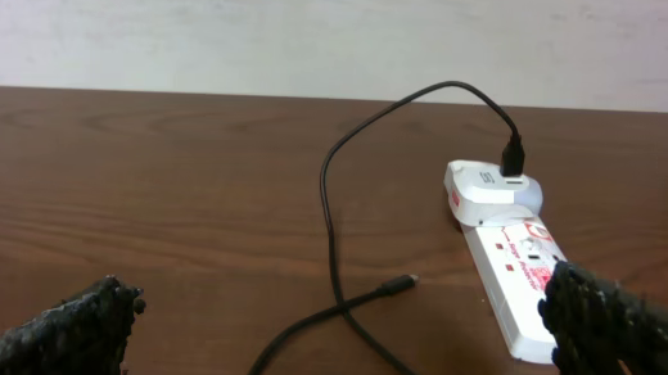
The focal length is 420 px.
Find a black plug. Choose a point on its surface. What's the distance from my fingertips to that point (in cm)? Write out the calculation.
Where the fingertips would meet: pixel (324, 311), depth ≈ 9.5 cm
Black plug: pixel (513, 158), depth ≈ 33.6 cm
Forward = object depth − fingertip depth = 33.6 − 9.5 = 24.1 cm
Right of the fingertips ≈ 15.2 cm
Down from the fingertips ≈ -3.5 cm
Total distance = √(forward² + right² + down²) = √(24.1² + 15.2² + (-3.5)²) = 28.7 cm
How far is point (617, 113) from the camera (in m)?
0.588
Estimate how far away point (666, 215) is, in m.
0.391
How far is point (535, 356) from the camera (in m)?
0.253
